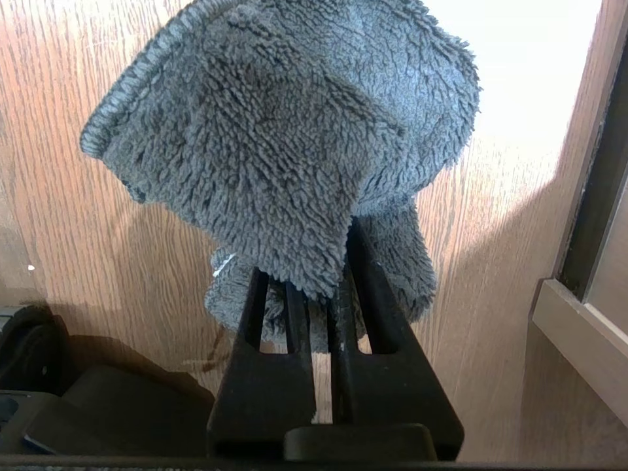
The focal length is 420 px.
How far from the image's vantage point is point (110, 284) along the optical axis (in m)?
0.490

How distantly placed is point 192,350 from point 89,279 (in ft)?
0.519

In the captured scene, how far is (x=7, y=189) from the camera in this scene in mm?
434

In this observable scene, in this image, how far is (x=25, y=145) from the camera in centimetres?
41.7

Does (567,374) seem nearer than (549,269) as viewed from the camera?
No

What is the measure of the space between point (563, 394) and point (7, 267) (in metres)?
0.750

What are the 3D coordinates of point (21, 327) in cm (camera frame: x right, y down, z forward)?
(-32.6, 10.2, 43.7)

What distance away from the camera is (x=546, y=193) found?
0.485 m

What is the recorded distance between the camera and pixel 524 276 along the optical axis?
0.527 metres

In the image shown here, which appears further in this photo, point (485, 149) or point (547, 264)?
point (547, 264)

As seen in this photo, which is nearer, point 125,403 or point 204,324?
point 125,403

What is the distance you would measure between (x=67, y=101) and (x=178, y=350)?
1.060 ft

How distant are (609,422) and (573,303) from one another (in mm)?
284

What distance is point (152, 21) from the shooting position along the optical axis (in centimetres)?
38.2

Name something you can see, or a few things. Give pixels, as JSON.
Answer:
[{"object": "fluffy grey cloth", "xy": [288, 144]}]

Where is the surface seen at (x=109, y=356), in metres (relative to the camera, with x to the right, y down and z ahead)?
(-0.272, 0.159, 0.533)

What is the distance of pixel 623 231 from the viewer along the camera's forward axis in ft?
1.379

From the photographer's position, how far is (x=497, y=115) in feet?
1.460
